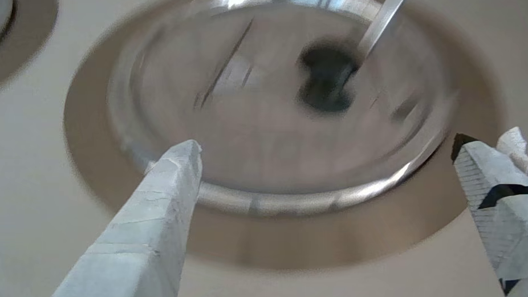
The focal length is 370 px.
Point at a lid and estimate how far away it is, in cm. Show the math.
Location: (211, 74)
Edges: (109, 106), (450, 91)
Size in the image = √((450 - 109)² + (106 - 91)²) = 341 px
True size ≈ 23.9 cm
Distance from the camera = focal length × true size / size in the image = 370 × 23.9 / 341 = 25.9 cm
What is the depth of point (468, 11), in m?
0.34
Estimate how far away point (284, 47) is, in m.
0.30
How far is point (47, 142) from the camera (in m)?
0.23
